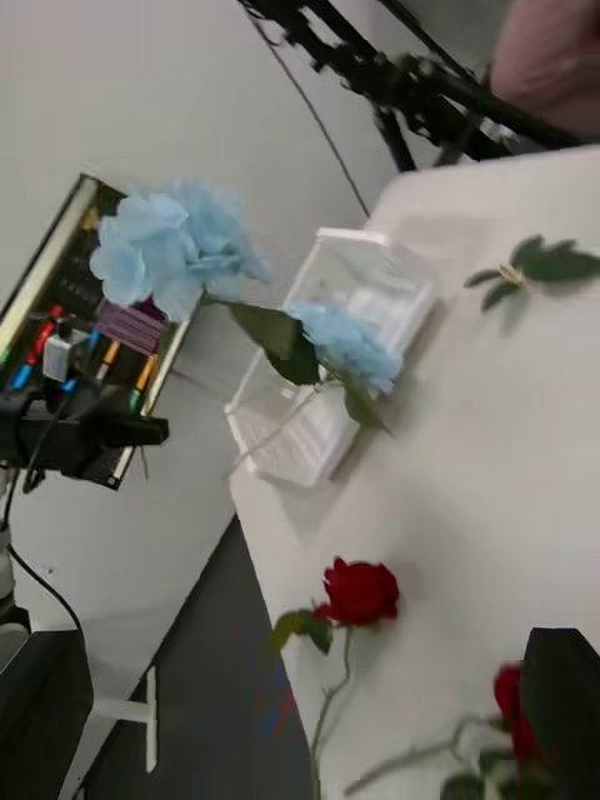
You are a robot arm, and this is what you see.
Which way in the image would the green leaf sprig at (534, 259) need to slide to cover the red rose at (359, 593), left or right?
left
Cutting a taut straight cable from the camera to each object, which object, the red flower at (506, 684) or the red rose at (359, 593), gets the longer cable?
the red rose
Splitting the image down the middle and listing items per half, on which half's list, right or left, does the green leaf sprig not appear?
left
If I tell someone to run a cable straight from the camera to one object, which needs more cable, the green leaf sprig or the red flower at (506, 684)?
the green leaf sprig
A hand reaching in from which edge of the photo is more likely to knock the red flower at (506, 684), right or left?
right
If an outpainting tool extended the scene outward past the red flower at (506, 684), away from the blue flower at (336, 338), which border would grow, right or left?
right
